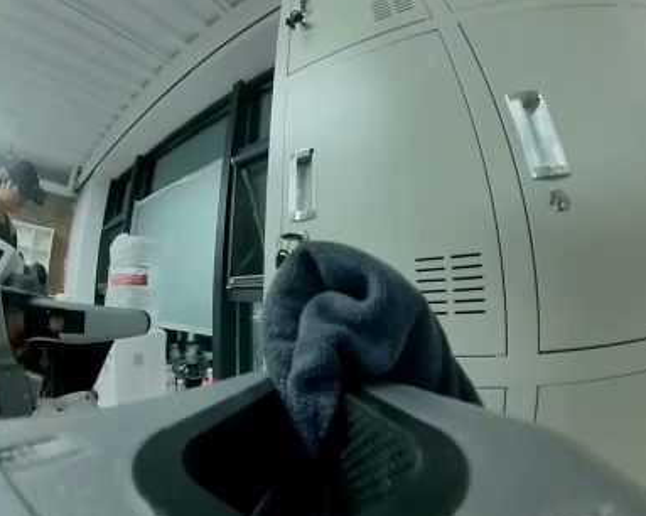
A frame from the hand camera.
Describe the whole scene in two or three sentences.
A gripper holds a bunched-up, dark blue-grey cloth in front of a bank of pale metal lockers with silver handles. To the left are dark-framed windows, a white stack of something wrapped in plastic, and part of a robot arm or similar machine. A person in a cap is partly visible at the far left edge.
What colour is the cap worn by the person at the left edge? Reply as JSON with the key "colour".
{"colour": "black"}
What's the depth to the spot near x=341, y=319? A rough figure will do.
0.1 meters.
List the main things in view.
Cloth, gripper, lockers, windows, person, plastic-wrapped white stack
